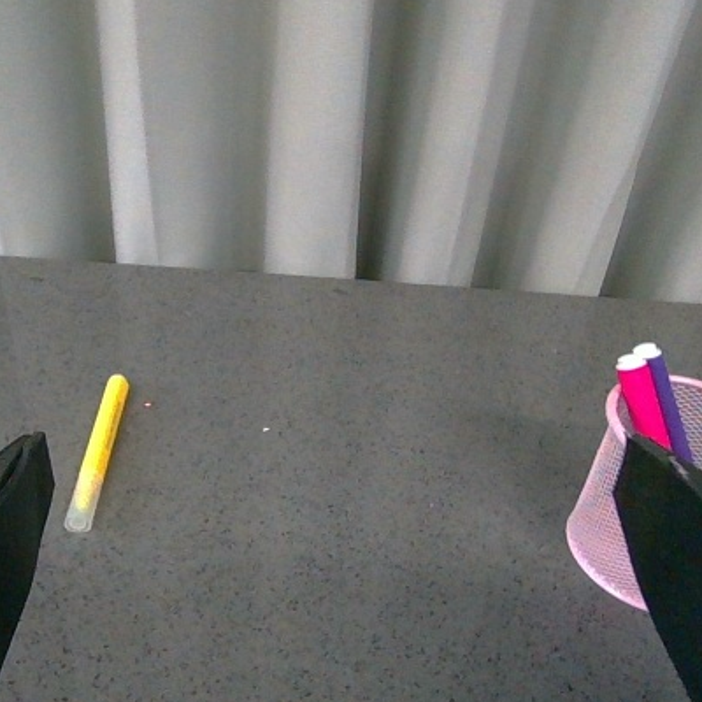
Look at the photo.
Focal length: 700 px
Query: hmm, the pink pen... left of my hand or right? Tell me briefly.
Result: Right!
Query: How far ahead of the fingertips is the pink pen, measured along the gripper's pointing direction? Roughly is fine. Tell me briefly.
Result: 0.20 meters along the approach axis.
